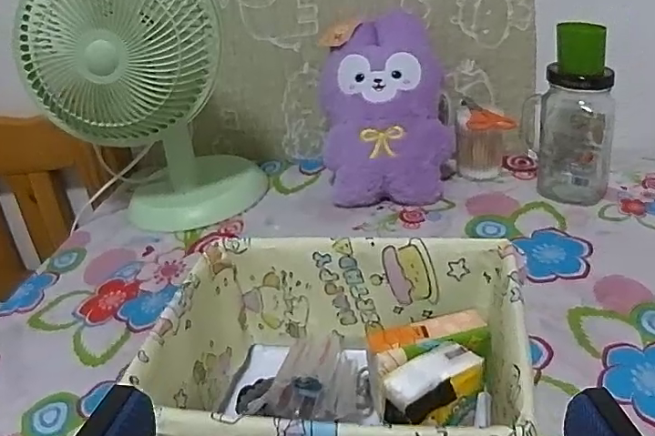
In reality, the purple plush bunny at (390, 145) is 12.1 cm wide.
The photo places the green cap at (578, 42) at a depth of 49.2 cm.
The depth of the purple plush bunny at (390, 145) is 57.2 cm.
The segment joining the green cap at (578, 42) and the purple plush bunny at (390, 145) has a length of 21.9 cm.
